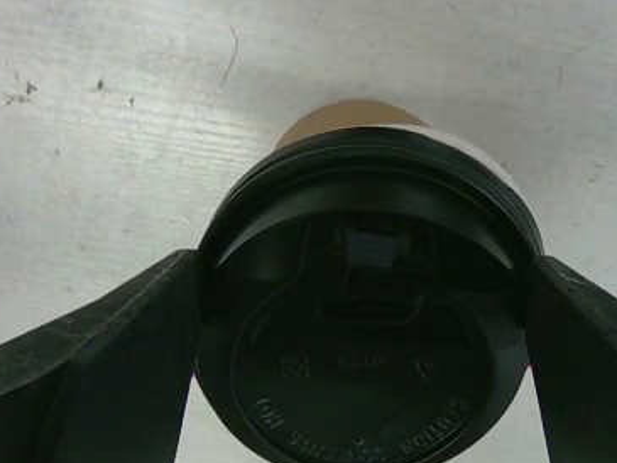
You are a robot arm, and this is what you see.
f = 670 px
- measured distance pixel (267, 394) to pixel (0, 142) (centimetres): 14.6
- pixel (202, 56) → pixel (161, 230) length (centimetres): 6.8
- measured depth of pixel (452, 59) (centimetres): 22.4
